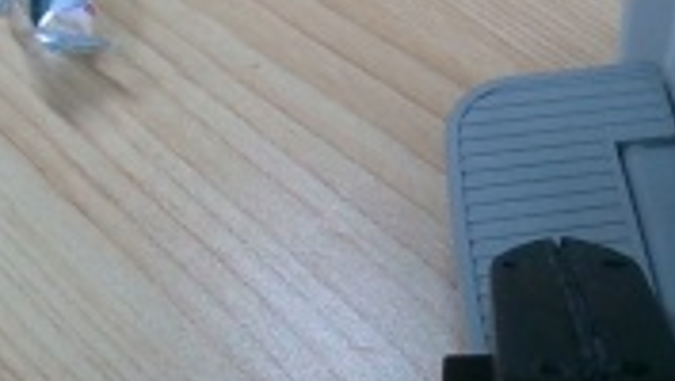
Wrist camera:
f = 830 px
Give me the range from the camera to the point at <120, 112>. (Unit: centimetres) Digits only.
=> 19
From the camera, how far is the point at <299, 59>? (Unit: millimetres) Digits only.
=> 192
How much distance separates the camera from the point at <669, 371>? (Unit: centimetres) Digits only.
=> 7
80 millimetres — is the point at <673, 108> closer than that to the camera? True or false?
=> False
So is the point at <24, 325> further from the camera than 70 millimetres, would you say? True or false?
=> True
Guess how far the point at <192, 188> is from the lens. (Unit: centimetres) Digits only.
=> 17
